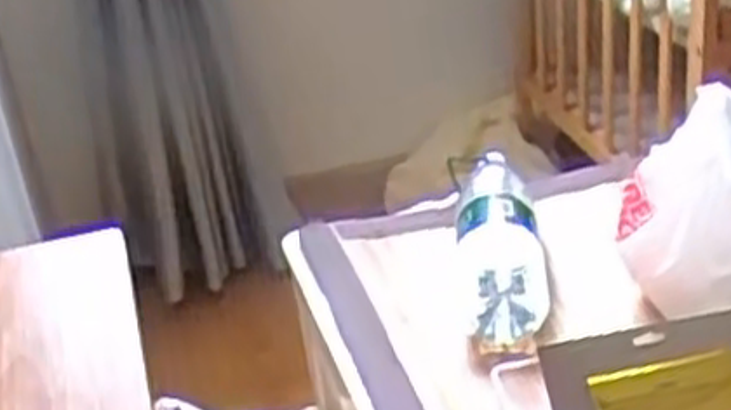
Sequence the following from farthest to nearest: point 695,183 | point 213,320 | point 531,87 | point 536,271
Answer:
point 213,320, point 531,87, point 536,271, point 695,183

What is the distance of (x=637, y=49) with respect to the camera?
1.580 m

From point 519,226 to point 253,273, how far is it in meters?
0.979

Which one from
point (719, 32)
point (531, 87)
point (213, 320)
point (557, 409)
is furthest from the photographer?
point (213, 320)

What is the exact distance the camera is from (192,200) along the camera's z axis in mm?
1795

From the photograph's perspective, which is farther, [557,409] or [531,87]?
[531,87]

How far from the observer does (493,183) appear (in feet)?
4.168

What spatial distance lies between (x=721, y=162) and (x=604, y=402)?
0.888ft

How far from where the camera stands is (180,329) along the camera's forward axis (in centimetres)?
207.0

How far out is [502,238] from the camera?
116.1 cm

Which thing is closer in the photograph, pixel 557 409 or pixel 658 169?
pixel 557 409

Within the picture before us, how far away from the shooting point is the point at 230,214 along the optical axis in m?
1.894

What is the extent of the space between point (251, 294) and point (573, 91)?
0.679m

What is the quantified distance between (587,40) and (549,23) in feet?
0.346

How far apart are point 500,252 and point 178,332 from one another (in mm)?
1034

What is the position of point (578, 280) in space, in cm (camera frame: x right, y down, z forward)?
(21.9, 7.8, 121.0)

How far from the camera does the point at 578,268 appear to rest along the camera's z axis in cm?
121.1

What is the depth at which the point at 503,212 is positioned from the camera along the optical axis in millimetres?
1149

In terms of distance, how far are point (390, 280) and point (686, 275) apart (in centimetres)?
36.1

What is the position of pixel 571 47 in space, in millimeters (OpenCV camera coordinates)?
(317, -242, 1817)

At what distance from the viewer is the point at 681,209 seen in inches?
42.04

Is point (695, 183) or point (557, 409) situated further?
point (695, 183)

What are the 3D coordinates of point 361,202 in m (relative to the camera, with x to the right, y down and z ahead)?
(-0.008, -0.005, 2.380)
